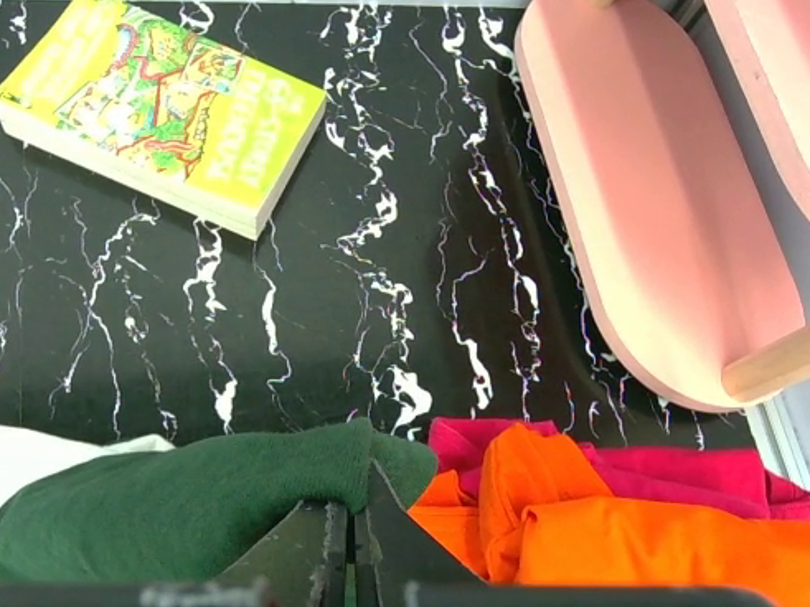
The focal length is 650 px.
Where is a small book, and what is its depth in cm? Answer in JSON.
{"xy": [122, 93], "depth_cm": 45.5}
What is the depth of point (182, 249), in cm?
45.4
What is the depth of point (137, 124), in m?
0.449
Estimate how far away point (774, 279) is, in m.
0.501
